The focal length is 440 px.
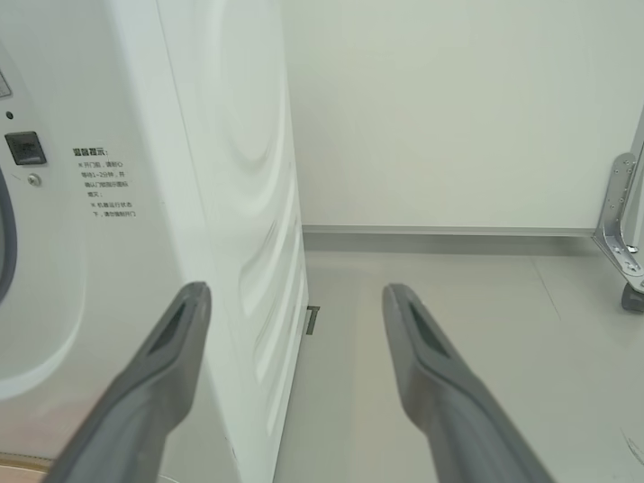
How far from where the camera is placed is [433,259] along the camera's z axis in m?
1.047

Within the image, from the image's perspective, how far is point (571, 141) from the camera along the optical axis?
0.888 metres

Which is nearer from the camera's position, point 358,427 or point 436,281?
point 358,427

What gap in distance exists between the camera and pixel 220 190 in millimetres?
376

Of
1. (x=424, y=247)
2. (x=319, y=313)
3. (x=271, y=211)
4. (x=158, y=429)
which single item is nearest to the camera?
(x=158, y=429)

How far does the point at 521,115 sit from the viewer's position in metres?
0.873

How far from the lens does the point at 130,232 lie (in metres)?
0.284

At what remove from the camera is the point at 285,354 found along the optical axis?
657mm

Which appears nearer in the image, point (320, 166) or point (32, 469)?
point (32, 469)

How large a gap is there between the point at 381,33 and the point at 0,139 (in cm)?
69.7

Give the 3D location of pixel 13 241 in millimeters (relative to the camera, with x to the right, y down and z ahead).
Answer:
(-242, -2, 323)

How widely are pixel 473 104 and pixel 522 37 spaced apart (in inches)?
4.98

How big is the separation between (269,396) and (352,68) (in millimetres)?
616

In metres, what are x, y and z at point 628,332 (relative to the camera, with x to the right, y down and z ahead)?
(0.534, 0.159, 0.801)

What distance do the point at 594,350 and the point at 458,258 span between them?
35.0cm

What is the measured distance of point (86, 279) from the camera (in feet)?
1.004

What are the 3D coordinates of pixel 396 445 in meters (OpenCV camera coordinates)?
(0.106, 0.289, 0.613)

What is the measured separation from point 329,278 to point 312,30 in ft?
1.622

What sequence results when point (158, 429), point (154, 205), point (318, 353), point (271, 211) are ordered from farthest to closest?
point (318, 353)
point (271, 211)
point (154, 205)
point (158, 429)

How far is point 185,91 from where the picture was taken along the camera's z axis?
30.9 centimetres

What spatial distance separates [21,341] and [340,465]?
432 millimetres

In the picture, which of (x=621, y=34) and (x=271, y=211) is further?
(x=621, y=34)

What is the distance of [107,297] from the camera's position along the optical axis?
312 mm
